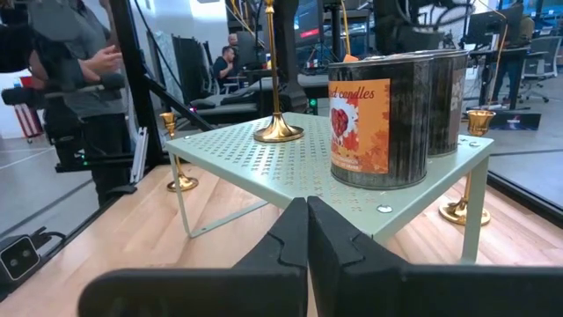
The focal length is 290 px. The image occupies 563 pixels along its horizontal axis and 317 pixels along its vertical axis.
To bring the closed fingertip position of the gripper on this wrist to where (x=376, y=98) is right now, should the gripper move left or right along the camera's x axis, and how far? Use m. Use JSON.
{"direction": "right", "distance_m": 0.051}

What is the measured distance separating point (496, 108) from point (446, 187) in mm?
4609

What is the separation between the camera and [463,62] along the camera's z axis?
239 millimetres

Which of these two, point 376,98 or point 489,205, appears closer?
point 376,98

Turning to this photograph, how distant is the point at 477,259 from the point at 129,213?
1.800ft

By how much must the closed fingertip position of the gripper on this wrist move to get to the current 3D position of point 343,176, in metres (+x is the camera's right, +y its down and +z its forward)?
(0.037, -0.007, 0.111)

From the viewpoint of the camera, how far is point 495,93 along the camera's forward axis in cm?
386.6

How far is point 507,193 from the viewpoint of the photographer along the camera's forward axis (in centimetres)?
48.3

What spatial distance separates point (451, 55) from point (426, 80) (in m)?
0.072

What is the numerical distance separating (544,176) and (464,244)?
2860 mm

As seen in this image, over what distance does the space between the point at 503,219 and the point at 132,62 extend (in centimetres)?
80.2

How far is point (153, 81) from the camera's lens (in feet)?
2.312

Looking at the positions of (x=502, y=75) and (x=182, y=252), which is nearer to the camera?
(x=182, y=252)

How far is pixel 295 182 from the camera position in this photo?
231 millimetres

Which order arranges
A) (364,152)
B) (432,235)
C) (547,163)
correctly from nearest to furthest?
(364,152), (432,235), (547,163)

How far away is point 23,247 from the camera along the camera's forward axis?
14.52 inches

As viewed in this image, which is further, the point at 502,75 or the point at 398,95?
the point at 502,75

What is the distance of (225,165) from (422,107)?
0.591 ft

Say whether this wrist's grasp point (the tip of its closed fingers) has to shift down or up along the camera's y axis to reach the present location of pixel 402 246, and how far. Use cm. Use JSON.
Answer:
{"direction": "down", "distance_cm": 9.5}

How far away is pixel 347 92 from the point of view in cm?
19.7

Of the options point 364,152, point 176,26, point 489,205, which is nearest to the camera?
point 364,152

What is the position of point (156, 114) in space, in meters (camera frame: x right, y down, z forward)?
(-0.325, -0.121, 0.741)

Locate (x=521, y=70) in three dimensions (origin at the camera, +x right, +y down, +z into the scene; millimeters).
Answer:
(3109, -1184, 3673)

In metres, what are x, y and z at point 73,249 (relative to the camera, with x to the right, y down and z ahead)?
(-0.315, 0.133, 0.429)

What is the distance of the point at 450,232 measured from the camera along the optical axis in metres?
0.403

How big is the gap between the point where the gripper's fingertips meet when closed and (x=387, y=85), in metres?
0.113

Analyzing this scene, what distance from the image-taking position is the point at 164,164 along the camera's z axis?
77.5 cm
